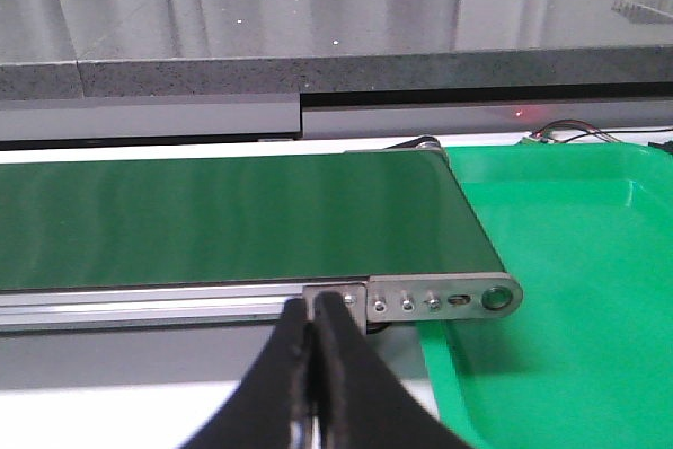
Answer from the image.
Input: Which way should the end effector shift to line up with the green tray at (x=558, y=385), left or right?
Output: right
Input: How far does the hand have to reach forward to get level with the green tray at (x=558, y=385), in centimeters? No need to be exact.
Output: 15
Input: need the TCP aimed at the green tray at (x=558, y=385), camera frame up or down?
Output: down
